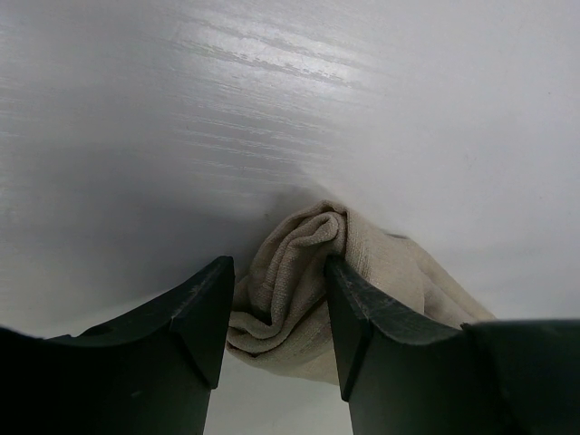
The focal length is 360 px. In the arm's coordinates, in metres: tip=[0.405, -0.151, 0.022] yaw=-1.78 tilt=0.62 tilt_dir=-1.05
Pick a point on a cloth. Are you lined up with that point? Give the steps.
Cloth: pixel (278, 333)
Where the gripper would land if lowered straight down: (278, 261)
Gap right in the image ≈ -0.008 m
Gap up in the image ≈ -0.023 m
Image right, in the arm's axes = (cos(yaw), sin(yaw)) = (cos(-1.78), sin(-1.78)) = (-0.208, -0.978)
Image up, in the arm's axes = (-sin(yaw), cos(yaw)) = (0.978, -0.208)
Move = gap right * image right + gap up * image up = -0.008 * (-0.208, -0.978) + (-0.023) * (0.978, -0.208) = (-0.021, 0.013) m
Goal = tip + move = (0.405, -0.151) + (-0.021, 0.013) = (0.384, -0.138) m
Length of the move = sqrt((-0.021)^2 + 0.013^2) = 0.025 m
Lined up (within 0.02 m)? 0.025 >= 0.02, so no
